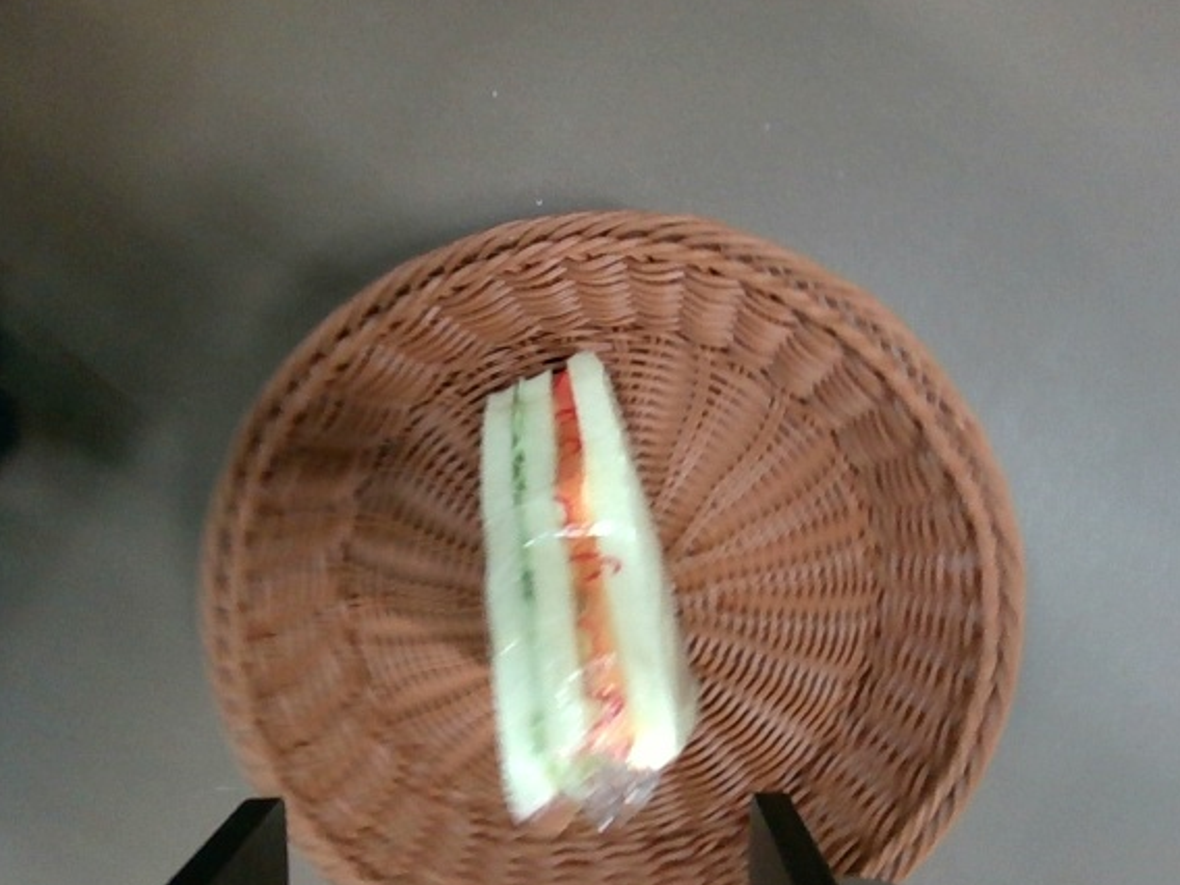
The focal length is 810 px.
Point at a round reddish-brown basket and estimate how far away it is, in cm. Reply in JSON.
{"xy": [827, 491], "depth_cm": 31.8}
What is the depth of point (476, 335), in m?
0.297
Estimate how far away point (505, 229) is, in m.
0.261
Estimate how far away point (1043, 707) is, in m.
0.354
